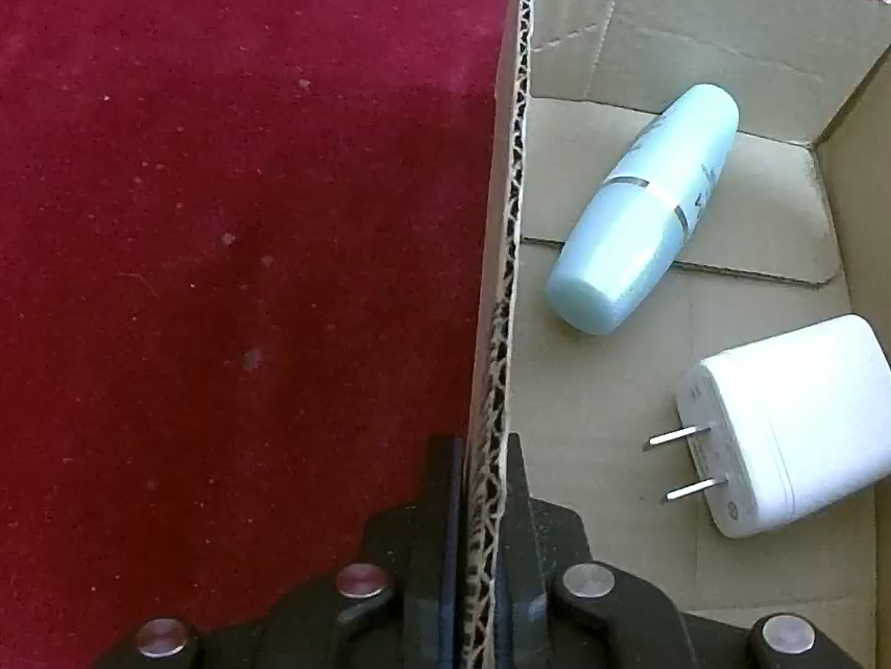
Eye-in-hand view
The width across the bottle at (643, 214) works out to 2.5 centimetres.
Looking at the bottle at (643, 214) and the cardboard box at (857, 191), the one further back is the cardboard box.
